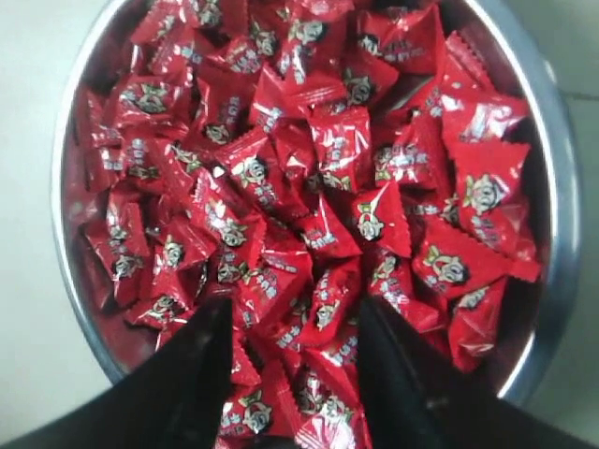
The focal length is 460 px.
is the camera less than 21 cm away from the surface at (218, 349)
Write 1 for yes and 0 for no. 1
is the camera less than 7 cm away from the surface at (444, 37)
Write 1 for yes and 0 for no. 0
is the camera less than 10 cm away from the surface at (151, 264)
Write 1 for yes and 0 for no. 0
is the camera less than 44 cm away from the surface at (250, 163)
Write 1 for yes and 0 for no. 1
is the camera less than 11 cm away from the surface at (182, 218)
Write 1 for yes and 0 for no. 0
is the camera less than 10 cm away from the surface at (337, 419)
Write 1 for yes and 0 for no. 0
